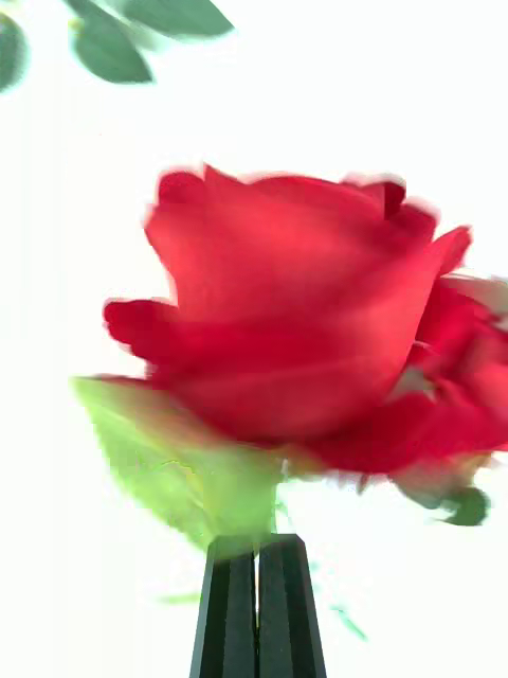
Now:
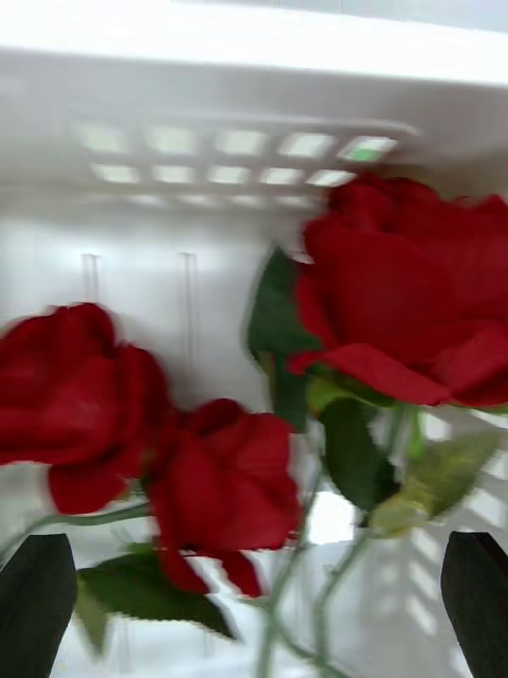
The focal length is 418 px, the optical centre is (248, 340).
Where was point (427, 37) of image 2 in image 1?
out of view
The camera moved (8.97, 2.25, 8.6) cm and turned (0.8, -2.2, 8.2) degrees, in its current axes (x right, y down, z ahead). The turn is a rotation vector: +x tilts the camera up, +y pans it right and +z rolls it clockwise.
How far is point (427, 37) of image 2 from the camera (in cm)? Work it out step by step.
Same point in image 1: out of view, so can't triangulate
Estimated depth ≈ 11.4 cm
